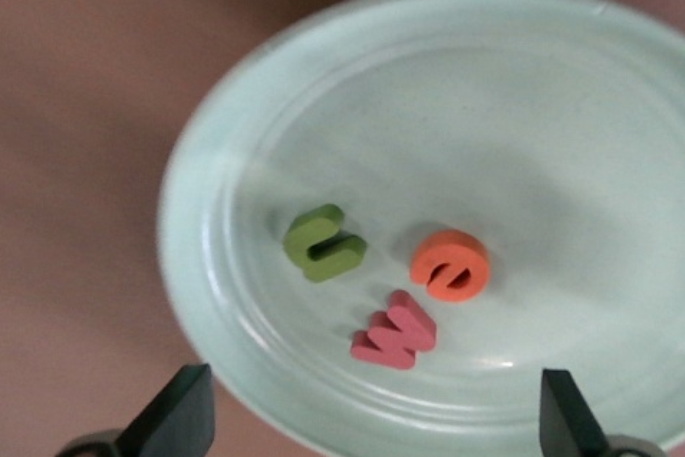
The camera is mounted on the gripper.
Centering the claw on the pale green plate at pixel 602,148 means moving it 7 centimeters right and 7 centimeters up.
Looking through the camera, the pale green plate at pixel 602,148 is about 17 centimeters away.
